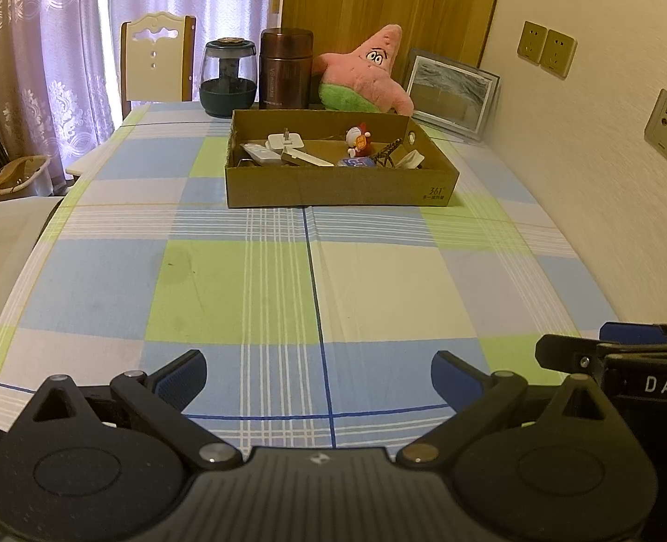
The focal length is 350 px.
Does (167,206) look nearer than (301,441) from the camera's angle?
No

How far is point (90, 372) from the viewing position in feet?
0.85

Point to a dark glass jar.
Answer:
(228,77)

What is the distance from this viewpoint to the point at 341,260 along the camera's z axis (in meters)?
0.41

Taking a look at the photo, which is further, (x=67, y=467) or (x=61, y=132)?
(x=61, y=132)

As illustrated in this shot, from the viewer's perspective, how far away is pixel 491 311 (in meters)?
0.39

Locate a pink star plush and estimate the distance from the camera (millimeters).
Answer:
[365, 73], 617 millimeters

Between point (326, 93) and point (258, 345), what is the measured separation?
565 millimetres

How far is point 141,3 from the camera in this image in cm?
100.9

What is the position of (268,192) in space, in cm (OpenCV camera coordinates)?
(-8.5, -10.3, 44.4)

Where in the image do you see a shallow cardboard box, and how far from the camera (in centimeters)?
[338, 185], 45.8 centimeters

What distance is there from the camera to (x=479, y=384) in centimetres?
9.7

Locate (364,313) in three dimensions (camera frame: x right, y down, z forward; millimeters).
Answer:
(33, 45, 361)

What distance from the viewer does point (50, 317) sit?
285 millimetres

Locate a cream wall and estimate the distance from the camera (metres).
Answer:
[607,183], 0.420 metres

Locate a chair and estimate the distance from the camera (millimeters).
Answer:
(156, 55), 1043 millimeters

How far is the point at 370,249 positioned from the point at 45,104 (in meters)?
1.91

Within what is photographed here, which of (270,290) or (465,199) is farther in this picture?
(465,199)

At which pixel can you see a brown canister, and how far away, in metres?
[286, 69], 0.604 metres

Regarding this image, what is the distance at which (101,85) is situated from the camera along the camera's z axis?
1.21 m

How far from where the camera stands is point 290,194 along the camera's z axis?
0.45 meters

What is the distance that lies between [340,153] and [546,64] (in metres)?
0.47

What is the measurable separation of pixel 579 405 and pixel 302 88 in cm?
72.6
